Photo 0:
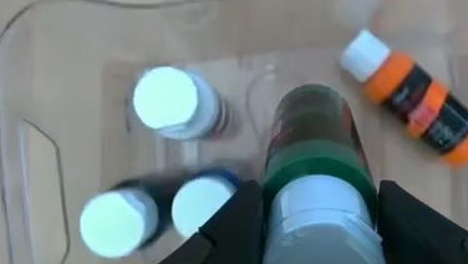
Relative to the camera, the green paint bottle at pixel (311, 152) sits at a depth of 9.7 cm.
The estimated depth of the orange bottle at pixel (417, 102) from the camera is 22.2 cm.
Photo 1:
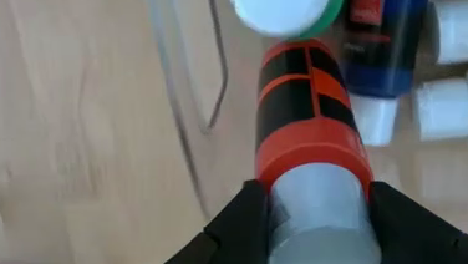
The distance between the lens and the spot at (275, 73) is 13.6 cm.
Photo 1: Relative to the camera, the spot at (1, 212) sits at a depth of 28.8 cm.
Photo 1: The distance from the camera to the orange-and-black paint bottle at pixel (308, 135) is 10.3 cm.
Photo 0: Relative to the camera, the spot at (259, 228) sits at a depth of 8.2 cm.
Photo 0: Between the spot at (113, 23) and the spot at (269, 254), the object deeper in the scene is the spot at (113, 23).
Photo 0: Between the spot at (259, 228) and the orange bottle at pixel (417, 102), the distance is 17.6 cm.
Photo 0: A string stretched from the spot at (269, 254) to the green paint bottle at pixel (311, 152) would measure 2.9 cm.
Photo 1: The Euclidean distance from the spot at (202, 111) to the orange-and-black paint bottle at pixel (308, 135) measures 12.8 cm.
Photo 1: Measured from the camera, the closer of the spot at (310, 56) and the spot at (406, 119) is the spot at (310, 56).
